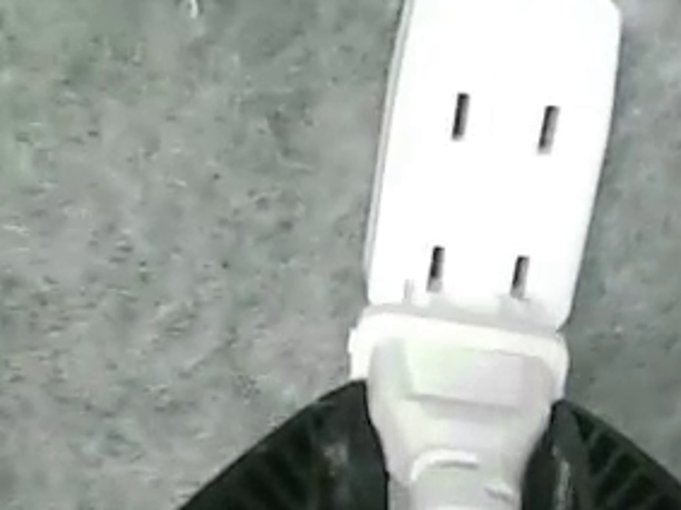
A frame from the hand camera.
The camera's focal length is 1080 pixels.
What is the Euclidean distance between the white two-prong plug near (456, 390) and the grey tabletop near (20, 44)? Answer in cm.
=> 7.8
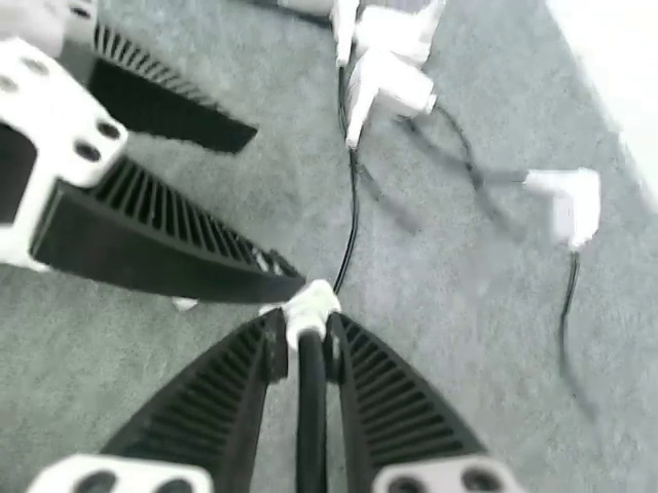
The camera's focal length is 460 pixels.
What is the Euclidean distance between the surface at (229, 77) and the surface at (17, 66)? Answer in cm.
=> 20.1
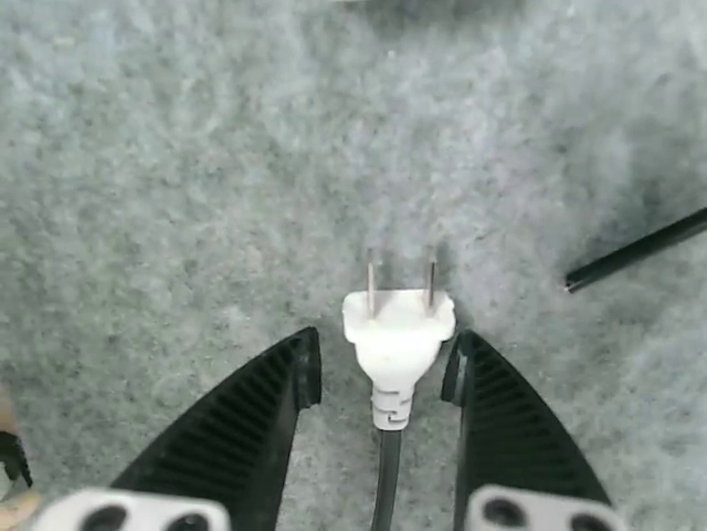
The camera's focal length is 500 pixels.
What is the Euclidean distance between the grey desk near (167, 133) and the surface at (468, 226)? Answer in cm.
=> 6.7
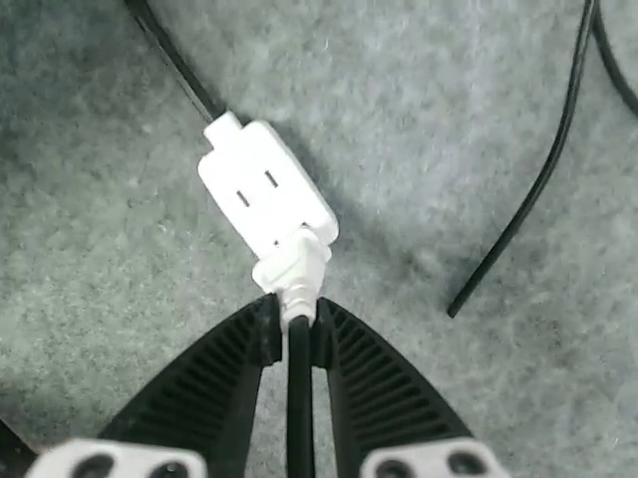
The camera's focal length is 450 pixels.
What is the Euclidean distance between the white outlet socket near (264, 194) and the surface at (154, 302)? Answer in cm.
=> 7.2
